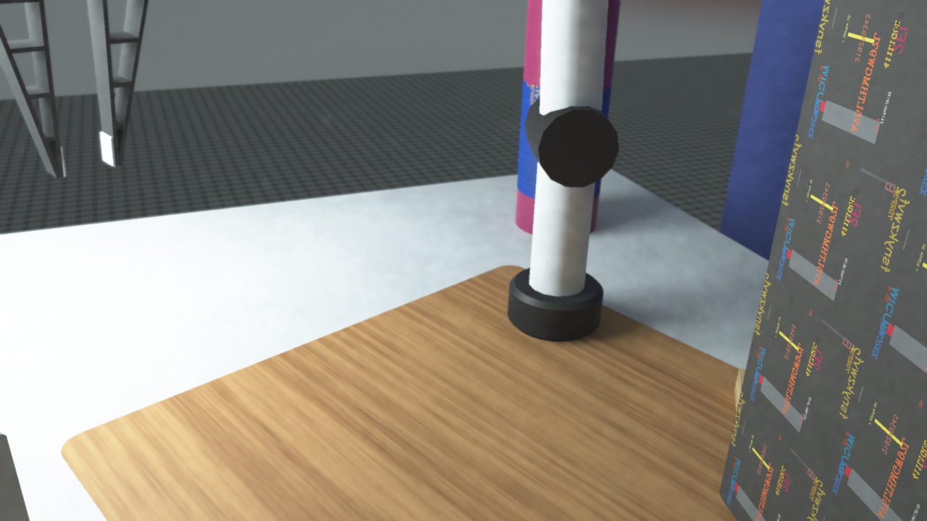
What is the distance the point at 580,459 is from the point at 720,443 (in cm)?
9.8

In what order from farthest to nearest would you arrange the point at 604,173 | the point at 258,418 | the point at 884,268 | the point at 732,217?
the point at 732,217
the point at 604,173
the point at 258,418
the point at 884,268

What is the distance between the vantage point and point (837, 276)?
1.192 ft

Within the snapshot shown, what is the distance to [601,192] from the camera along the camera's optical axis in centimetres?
95.6

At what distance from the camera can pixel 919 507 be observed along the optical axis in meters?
0.32

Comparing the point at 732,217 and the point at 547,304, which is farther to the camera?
the point at 732,217

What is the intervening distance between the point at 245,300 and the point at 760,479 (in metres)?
0.44

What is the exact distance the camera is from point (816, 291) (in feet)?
1.24

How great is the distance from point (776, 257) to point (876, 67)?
112 millimetres

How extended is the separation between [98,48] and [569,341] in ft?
1.35

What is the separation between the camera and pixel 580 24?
1.791 feet

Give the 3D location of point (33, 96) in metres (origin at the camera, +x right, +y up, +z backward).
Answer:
(-0.284, 0.108, -0.528)

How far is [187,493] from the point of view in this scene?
473mm

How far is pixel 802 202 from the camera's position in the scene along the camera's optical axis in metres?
0.39

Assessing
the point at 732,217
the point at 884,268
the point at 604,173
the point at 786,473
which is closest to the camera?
the point at 884,268

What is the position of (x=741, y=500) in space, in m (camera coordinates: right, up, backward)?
(0.160, -0.138, -0.458)

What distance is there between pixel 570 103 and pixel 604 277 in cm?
22.8

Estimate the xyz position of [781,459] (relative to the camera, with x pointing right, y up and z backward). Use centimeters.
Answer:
(16.6, -10.4, -41.7)

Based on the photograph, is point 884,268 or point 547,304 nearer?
point 884,268

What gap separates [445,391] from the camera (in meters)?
0.58

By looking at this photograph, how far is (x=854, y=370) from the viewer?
356mm

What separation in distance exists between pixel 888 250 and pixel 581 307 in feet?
1.02
